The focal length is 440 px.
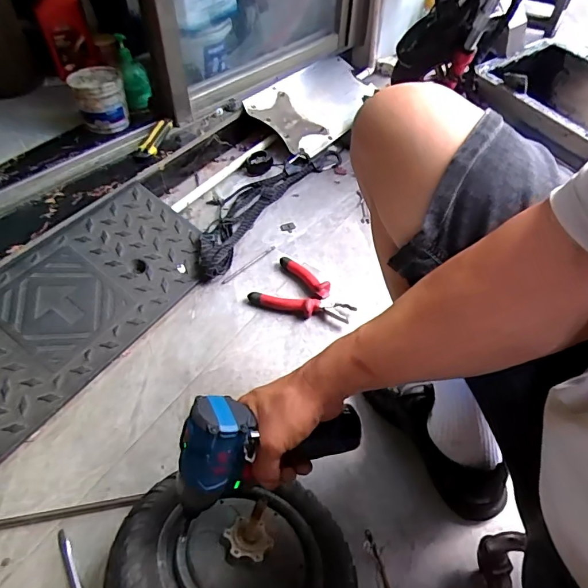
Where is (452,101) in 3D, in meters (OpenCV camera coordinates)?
(0.151, -0.183, 0.420)

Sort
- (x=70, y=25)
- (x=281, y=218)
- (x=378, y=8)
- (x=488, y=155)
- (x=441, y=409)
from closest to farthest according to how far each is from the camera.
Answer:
(x=488, y=155), (x=441, y=409), (x=281, y=218), (x=70, y=25), (x=378, y=8)

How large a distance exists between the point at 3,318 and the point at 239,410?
1.707 feet

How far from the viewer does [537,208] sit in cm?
32.5

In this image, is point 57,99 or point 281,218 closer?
point 281,218

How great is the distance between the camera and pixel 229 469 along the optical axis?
40.8cm

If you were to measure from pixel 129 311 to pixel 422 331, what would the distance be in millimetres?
577

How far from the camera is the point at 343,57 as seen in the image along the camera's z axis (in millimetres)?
1371

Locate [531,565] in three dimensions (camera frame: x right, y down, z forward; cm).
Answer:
(18.7, 21.4, 34.7)

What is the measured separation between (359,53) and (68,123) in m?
0.939

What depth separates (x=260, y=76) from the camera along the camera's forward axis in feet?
3.921

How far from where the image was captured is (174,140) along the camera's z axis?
3.348ft

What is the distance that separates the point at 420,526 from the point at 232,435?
338 mm

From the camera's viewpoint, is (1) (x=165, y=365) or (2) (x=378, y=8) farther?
(2) (x=378, y=8)

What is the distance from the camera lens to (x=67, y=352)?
0.717 metres

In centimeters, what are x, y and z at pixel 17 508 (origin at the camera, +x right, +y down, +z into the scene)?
(-36.7, 28.5, 58.4)

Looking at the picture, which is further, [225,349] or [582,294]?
[225,349]

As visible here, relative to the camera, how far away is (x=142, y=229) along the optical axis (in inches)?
33.98

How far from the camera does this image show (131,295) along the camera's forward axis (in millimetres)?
795

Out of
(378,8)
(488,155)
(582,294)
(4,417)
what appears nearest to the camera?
(582,294)

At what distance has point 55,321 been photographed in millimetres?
739

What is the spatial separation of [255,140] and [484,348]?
38.04 inches

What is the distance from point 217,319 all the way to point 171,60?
2.185 ft
